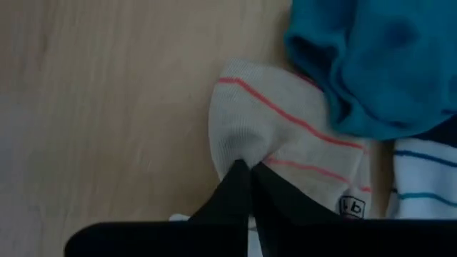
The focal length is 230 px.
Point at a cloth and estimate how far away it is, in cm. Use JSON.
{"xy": [270, 128], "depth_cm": 10.7}
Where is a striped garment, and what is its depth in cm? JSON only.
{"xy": [424, 188], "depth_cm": 11.9}
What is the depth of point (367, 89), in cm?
10.0
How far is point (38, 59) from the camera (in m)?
0.102
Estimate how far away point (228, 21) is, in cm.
11.7
